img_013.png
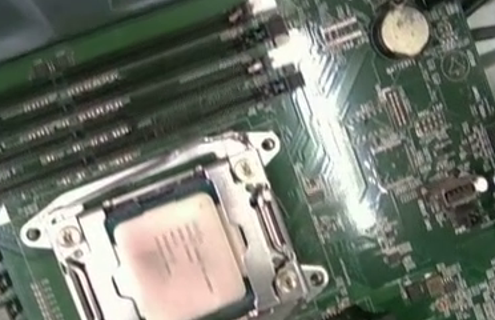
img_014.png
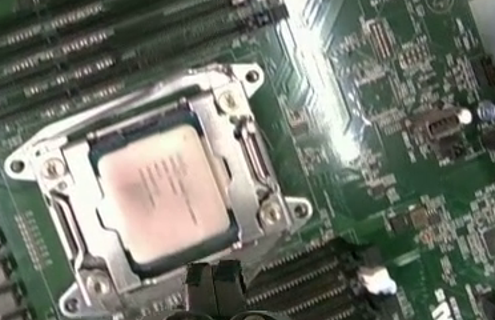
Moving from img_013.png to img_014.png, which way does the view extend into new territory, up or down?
down
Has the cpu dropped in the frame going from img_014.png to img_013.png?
yes
